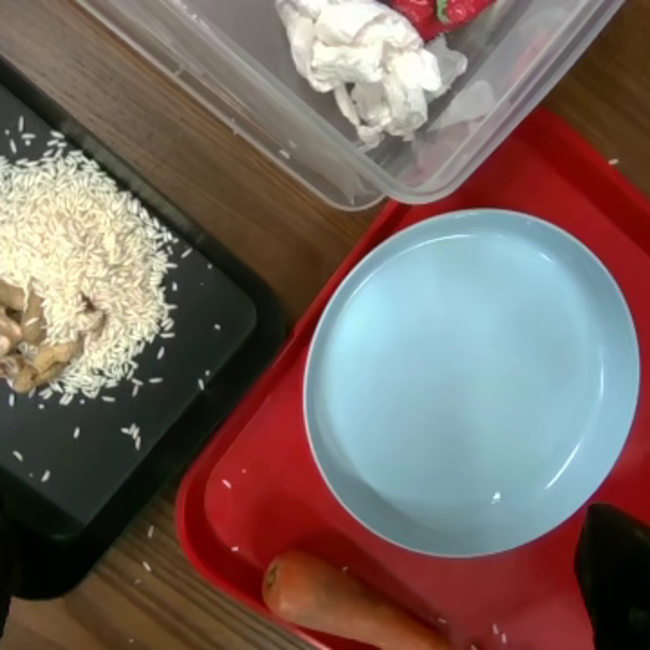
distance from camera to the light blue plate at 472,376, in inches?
13 in
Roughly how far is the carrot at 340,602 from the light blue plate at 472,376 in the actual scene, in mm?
138 mm
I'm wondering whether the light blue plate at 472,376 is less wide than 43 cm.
yes
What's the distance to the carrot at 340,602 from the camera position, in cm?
30 cm
